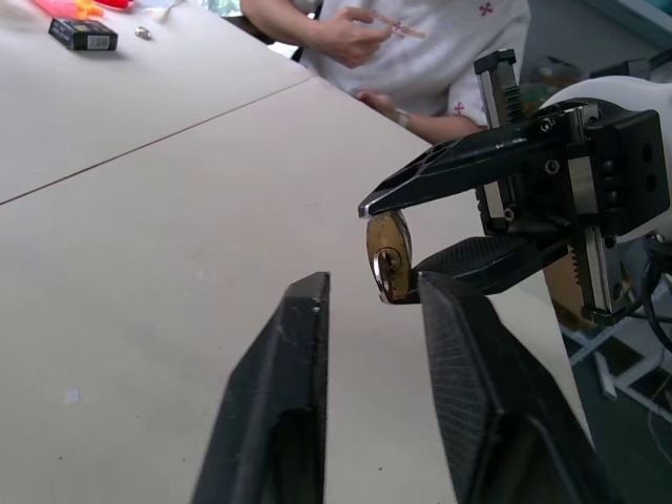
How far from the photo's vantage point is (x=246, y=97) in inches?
17.51

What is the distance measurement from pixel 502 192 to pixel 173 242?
0.184 metres

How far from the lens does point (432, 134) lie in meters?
0.763

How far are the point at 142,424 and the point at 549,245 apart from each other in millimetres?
170

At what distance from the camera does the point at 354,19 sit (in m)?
0.699

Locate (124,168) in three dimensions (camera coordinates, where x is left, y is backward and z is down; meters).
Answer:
(0.141, -0.274, -0.057)

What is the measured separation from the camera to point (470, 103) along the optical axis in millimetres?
773

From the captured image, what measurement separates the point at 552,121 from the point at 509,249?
1.80 inches

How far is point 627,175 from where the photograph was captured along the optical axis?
13.4 centimetres

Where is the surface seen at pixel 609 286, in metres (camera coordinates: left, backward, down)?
(-0.094, -0.141, 0.011)

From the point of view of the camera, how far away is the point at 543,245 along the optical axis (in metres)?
0.147

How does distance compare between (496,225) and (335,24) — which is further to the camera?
(335,24)

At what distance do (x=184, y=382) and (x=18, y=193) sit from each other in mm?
142

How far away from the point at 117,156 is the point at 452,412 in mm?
287

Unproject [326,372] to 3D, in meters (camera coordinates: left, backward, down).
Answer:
(0.002, -0.069, 0.020)

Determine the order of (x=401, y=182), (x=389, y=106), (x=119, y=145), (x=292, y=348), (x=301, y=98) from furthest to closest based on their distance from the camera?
(x=389, y=106) > (x=301, y=98) > (x=119, y=145) > (x=401, y=182) > (x=292, y=348)

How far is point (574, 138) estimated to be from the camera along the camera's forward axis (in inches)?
5.49

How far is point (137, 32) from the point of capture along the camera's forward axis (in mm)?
434

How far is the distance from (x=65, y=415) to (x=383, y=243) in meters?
0.137

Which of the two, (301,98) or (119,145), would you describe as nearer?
(119,145)

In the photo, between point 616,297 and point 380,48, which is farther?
point 380,48

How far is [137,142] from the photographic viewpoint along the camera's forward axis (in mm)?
302

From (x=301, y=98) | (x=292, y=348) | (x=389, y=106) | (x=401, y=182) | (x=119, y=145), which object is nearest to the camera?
(x=292, y=348)
